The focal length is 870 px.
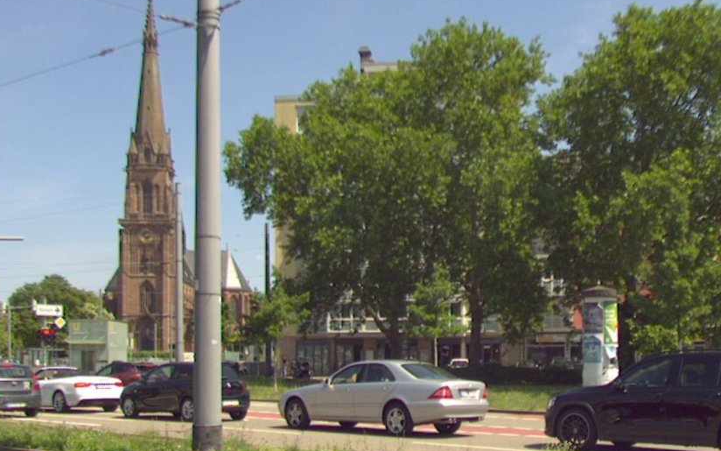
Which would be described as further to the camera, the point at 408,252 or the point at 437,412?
the point at 408,252

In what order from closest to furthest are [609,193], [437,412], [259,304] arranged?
1. [437,412]
2. [609,193]
3. [259,304]

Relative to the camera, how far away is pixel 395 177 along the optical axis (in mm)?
45406

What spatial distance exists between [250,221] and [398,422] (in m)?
39.7

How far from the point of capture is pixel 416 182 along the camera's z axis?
43687 millimetres

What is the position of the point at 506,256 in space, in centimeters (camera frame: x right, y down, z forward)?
(732, 149, 4332)

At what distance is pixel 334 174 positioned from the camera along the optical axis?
162 ft

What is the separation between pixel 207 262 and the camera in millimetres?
12356

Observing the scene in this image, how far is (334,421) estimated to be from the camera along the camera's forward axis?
1799cm

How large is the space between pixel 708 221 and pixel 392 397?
96.4 ft

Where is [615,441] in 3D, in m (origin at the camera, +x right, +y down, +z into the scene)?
(4.07, 3.31, 13.39)

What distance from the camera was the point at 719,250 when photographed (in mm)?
40050

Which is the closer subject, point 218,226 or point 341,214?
point 218,226

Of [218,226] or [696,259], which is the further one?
[696,259]

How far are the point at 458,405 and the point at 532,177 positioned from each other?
27581 millimetres

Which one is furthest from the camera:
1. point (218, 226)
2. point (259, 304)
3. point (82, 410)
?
point (259, 304)

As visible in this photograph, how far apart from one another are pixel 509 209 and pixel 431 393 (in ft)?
85.4

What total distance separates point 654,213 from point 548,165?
564cm

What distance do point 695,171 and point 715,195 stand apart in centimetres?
241

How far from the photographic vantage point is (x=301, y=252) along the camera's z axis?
190ft

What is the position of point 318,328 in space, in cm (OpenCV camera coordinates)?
(-286, 709, 6127)

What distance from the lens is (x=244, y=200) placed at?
2098 inches

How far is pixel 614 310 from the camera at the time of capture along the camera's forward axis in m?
33.3
